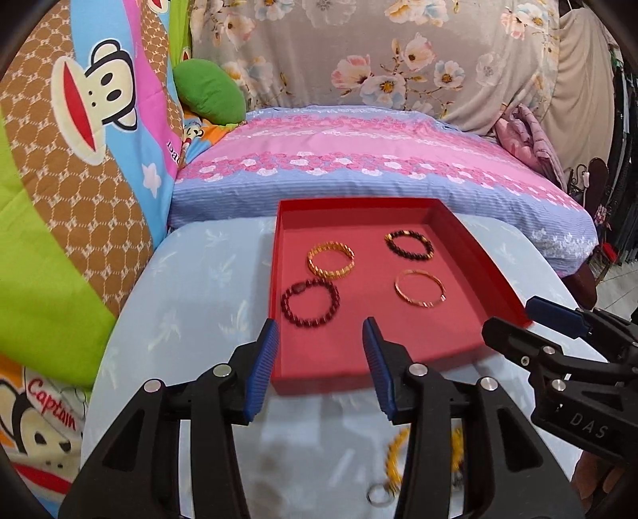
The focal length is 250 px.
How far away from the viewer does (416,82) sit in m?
0.85

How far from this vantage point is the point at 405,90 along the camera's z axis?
2.925 feet

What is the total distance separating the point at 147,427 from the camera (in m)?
0.04

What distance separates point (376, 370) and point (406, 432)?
4.75 inches

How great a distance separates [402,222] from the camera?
0.36 m

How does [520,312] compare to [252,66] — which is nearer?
[520,312]

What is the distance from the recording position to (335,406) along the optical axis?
172 mm

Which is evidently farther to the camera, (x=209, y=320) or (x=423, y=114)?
(x=423, y=114)

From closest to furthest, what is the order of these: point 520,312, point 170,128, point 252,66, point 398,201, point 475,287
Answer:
point 520,312
point 475,287
point 398,201
point 170,128
point 252,66

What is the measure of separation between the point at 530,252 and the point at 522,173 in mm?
547

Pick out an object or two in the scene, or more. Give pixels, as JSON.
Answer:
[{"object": "dark red bead bracelet", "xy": [333, 298]}, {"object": "cartoon blanket", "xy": [80, 160]}, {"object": "black bead bracelet", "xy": [403, 252]}, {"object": "gold chain bracelet", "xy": [331, 276]}, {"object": "small silver ring", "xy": [379, 499]}, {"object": "thin gold bangle", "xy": [403, 296]}]

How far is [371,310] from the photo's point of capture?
0.24 metres

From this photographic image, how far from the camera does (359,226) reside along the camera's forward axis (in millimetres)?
353

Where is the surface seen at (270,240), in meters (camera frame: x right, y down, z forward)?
(-0.068, -0.026, 0.334)

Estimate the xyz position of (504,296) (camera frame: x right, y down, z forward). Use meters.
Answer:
(0.196, 0.039, 0.203)

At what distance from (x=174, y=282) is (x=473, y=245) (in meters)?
0.38

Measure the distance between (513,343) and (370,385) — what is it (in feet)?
0.39

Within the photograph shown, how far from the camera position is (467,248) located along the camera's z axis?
27.1cm
